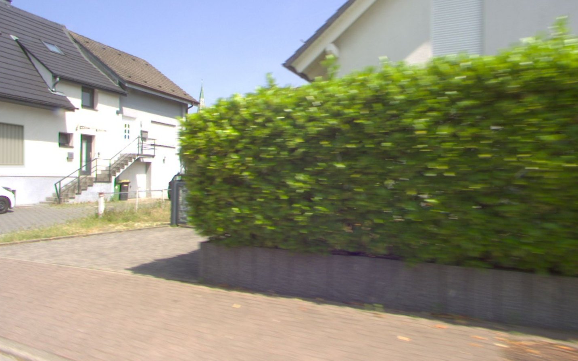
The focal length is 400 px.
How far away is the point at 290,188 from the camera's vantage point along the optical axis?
4.66 metres

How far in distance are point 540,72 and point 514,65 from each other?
0.22 metres

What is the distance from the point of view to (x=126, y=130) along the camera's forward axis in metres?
22.8

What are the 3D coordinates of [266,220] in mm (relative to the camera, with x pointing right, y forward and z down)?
(-270, 4785, 469)

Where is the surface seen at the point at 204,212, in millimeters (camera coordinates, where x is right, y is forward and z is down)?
(-1124, 5365, 415)

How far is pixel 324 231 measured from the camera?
450 cm

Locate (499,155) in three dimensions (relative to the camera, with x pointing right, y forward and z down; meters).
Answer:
(1.94, 3.57, -0.22)

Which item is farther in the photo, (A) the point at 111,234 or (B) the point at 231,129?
(A) the point at 111,234

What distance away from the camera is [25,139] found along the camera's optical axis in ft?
57.2

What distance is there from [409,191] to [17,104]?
18.5 metres

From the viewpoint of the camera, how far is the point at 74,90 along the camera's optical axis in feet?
63.6

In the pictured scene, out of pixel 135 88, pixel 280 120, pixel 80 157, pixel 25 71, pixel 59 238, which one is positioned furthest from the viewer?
pixel 135 88

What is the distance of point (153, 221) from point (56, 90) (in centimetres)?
1003

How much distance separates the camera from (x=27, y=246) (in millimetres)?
8242

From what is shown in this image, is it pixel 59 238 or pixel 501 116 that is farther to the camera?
pixel 59 238

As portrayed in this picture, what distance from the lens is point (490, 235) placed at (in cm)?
378

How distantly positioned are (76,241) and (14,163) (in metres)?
10.9

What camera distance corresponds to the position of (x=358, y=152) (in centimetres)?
425

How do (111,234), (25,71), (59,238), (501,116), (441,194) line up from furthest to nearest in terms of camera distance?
(25,71) → (111,234) → (59,238) → (441,194) → (501,116)

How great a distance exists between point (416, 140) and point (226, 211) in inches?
99.4

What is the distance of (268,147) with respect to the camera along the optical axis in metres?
4.76

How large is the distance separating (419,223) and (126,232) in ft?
28.0

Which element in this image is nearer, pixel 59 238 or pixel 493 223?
pixel 493 223
